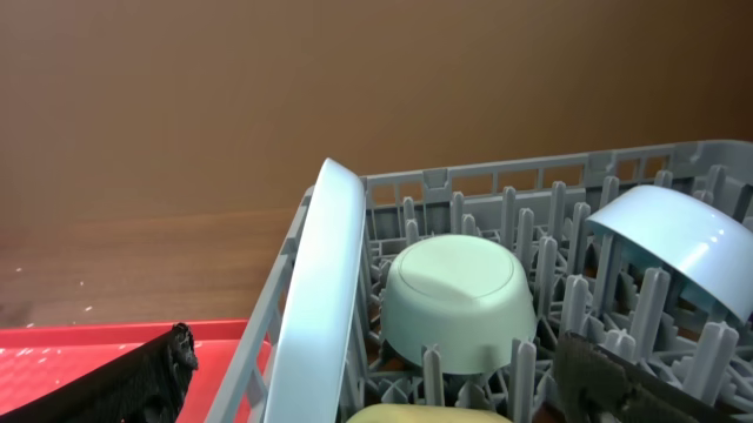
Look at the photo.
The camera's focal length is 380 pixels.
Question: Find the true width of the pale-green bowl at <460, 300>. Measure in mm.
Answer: 109 mm

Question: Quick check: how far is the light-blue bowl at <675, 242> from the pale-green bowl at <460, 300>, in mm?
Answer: 144 mm

